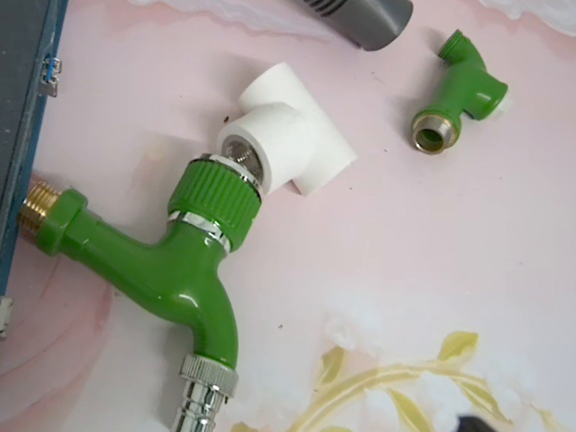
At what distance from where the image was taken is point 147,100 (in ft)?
0.89

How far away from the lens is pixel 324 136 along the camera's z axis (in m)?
0.27

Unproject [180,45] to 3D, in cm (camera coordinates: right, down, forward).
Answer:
(-6.5, -9.6, 29.7)

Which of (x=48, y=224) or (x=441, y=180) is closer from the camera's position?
(x=48, y=224)

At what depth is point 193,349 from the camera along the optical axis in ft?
0.72

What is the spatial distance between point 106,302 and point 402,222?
17.3 centimetres

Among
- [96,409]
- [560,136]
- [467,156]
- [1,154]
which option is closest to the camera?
[1,154]

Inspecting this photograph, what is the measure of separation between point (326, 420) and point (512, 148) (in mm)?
231

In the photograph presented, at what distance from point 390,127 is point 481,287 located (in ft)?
0.33

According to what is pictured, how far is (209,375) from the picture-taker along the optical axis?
8.30 inches

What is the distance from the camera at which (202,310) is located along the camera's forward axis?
217 mm

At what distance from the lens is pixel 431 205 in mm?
330

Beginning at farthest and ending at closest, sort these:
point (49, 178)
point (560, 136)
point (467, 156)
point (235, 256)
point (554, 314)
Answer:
point (560, 136), point (467, 156), point (554, 314), point (235, 256), point (49, 178)

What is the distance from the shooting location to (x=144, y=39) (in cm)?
28.7

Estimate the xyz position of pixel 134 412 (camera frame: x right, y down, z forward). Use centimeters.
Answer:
(-6.3, 7.3, 21.1)

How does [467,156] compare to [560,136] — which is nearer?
[467,156]

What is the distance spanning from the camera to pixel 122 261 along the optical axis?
21.0 cm

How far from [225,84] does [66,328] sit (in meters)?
0.16

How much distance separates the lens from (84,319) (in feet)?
0.71

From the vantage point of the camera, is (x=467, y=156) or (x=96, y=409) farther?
(x=467, y=156)

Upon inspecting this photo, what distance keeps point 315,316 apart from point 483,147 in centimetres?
18.1

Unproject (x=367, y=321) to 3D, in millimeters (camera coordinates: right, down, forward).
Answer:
(36, 48, 278)

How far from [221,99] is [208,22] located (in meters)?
0.06
